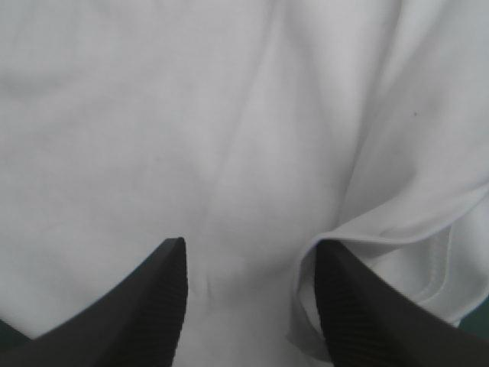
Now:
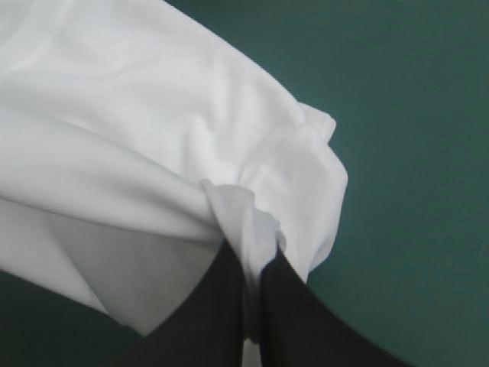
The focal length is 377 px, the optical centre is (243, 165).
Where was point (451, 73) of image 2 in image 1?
out of view
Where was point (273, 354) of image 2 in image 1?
on the gripper
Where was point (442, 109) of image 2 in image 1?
out of view
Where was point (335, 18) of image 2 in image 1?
out of view
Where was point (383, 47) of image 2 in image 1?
out of view
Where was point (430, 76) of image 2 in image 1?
out of view
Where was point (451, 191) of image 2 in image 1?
out of view
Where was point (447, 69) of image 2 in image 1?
out of view
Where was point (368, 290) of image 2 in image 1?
out of view
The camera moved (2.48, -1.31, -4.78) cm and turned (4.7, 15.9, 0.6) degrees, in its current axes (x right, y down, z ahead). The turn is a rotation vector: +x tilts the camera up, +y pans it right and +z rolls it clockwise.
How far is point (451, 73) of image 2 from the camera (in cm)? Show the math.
In image 1: out of view, so can't triangulate
Estimated depth: about 24.3 cm
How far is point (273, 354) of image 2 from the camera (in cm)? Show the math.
In image 1: it moves with the camera, so can't triangulate
Estimated depth: about 6.2 cm
